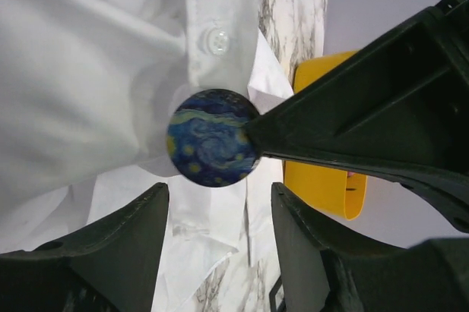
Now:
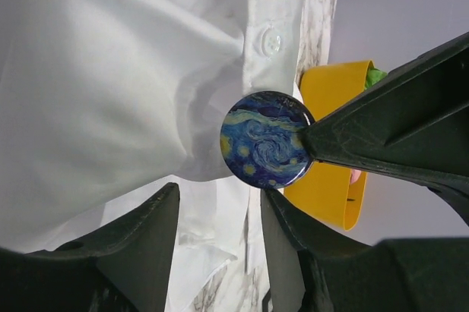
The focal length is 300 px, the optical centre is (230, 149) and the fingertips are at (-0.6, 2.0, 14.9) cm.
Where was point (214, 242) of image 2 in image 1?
[209, 233]
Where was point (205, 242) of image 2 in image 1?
[198, 232]
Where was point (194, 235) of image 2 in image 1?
[187, 226]
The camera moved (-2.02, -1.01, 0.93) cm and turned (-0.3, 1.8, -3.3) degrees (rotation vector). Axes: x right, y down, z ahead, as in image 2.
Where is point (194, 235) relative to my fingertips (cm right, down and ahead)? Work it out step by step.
In image 1: (187, 226)
Lens distortion: small
Corrected for the turn = (187, 226) rotated by (0.3, -1.8, 3.3) degrees = (173, 222)
Shift in x = 173 - 194 = -21 px
Pixels from centre = 173 - 230 = -57 px
Depth = (focal length * move right - pixels from centre * move ahead) / shift = (300 * (-2.02) - (-57) * 0.93) / (-21) = (-606 - (-53.01)) / (-21) = -552.99 / (-21) = 26.3 cm
Right of the camera = (x - centre x) * depth / focal length = (194 - 230) * 26.3 / 300 = -3.2 cm
Down from the camera = (y - centre y) * depth / focal length = (235 - 149) * 26.3 / 300 = 7.5 cm
Offset = (right, down, depth) - fingertips = (-3.2, 7.5, 26.3) - (-0.6, 2.0, 14.9) = (-2.6, 5.5, 11.4) cm
Would the fingertips close on that exact spot? no
